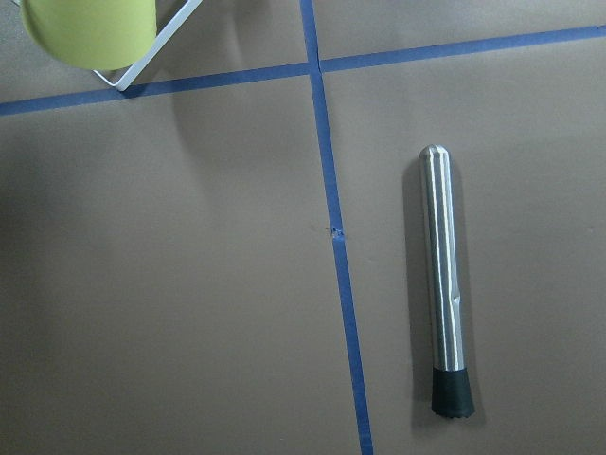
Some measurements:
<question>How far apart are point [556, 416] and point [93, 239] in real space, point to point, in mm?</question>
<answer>around 403 mm</answer>
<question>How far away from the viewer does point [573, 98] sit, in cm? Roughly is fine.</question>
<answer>around 36 cm</answer>
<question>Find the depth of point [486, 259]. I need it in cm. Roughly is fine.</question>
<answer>around 36 cm</answer>
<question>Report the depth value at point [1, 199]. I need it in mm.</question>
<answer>around 348 mm</answer>
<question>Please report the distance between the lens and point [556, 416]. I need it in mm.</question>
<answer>around 361 mm</answer>
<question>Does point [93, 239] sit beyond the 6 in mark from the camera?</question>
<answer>yep</answer>
